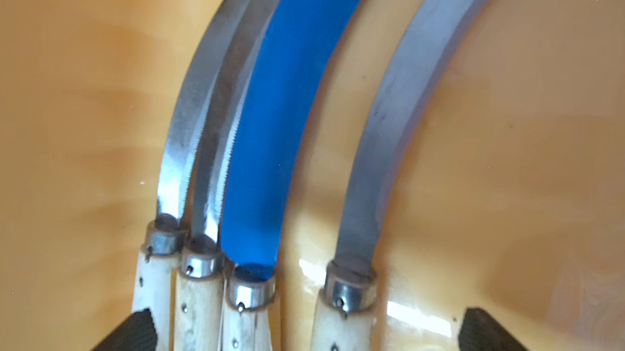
[INFO] EE-frame delta to the blue blade at pixel (299, 40): Left by 0.005 metres; up by 0.063 metres; forward by 0.053 metres
